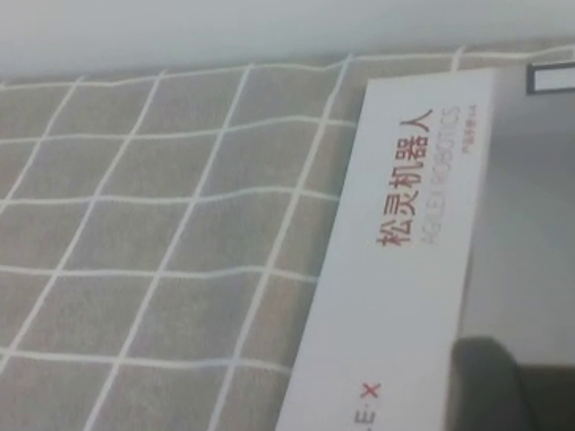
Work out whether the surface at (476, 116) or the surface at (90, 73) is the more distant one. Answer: The surface at (90, 73) sits farther back.
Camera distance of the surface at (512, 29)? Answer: 40.0 centimeters from the camera.
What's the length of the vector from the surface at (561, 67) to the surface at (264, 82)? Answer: roughly 12.8 centimeters
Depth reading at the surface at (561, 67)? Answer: 36.6 centimeters, roughly.
